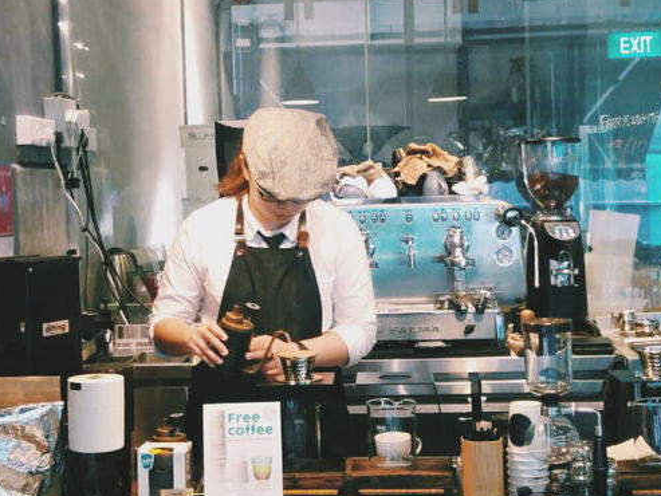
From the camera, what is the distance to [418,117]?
536 cm

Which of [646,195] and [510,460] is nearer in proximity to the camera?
[510,460]

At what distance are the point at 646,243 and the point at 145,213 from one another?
2347mm

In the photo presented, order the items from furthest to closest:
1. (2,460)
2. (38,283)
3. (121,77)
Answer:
(121,77) → (38,283) → (2,460)

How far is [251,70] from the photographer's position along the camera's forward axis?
17.8 ft

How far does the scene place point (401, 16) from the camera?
5.39 meters

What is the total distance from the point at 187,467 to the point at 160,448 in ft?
0.21

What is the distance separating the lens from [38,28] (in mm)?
4091

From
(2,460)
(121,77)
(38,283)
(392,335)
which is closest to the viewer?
(2,460)

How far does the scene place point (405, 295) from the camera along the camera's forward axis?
158 inches

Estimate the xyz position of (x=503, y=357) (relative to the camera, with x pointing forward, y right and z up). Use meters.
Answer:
(3.80, 0.59, -0.37)

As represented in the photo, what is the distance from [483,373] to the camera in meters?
3.74

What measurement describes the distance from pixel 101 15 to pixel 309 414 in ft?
9.71

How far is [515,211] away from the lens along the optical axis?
394cm

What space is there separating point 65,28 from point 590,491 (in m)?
3.03

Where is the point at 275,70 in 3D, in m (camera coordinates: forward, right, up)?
(5.42, -0.28, 0.88)

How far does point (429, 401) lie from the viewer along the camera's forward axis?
146 inches

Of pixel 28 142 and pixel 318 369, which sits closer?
pixel 318 369

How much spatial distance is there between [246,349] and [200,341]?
0.53ft

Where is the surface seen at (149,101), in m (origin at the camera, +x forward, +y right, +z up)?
(5.26, -0.88, 0.71)

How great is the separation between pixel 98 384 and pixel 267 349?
1.55ft

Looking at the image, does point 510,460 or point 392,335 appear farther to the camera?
point 392,335

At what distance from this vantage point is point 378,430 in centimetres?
238
